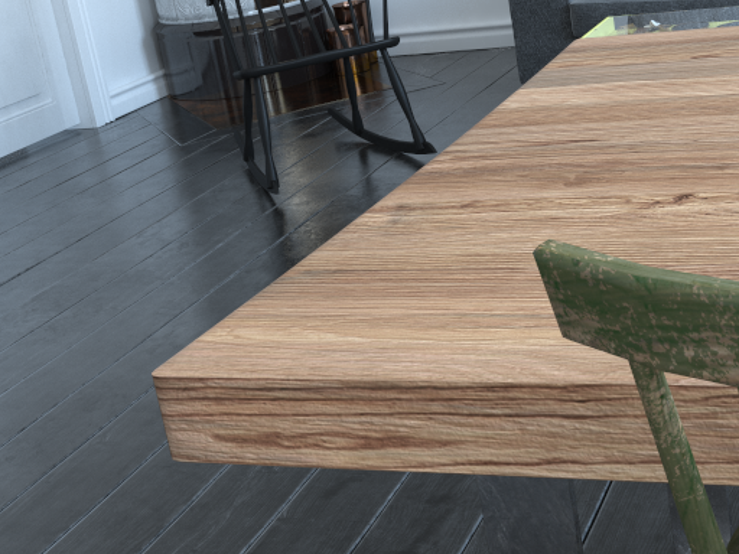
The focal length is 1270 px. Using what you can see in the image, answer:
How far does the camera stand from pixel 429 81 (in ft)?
17.0

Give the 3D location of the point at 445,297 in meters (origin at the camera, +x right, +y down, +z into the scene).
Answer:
(0.05, 0.01, 0.86)

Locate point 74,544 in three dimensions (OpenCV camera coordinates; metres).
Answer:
(-0.47, 0.43, 2.14)

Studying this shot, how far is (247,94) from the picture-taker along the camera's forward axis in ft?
13.6

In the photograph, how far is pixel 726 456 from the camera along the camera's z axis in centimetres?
68

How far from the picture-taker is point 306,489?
85.0 inches

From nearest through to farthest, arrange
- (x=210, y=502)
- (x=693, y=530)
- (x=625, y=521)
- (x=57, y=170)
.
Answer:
(x=693, y=530) → (x=625, y=521) → (x=210, y=502) → (x=57, y=170)

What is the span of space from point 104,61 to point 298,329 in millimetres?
4846

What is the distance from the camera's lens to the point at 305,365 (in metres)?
0.79

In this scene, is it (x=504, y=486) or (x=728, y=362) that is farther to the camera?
(x=504, y=486)

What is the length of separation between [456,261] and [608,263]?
0.36 metres

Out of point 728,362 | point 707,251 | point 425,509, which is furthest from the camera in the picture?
point 425,509

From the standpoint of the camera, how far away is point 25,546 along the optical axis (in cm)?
217

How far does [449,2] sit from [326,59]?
1.99 m

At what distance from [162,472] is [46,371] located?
668mm

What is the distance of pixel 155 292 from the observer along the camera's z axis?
326 centimetres

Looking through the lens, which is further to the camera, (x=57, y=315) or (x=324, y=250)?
(x=57, y=315)

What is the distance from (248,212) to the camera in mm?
3795

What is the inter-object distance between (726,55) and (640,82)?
0.13 m

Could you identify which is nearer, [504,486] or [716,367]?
[716,367]

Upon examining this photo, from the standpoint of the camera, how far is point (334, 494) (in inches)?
83.7

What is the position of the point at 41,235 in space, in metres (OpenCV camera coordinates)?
(-0.98, -0.13, 3.95)

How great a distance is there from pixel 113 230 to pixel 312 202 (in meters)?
0.60
